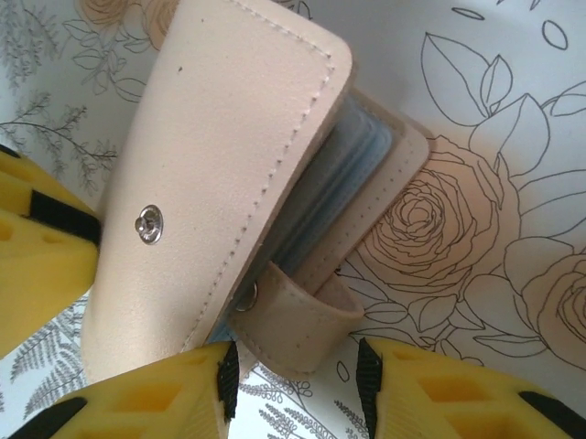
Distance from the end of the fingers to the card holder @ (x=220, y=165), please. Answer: approx 5.4 cm
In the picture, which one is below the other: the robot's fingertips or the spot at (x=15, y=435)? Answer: the spot at (x=15, y=435)
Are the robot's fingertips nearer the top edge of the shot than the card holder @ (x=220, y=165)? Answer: no
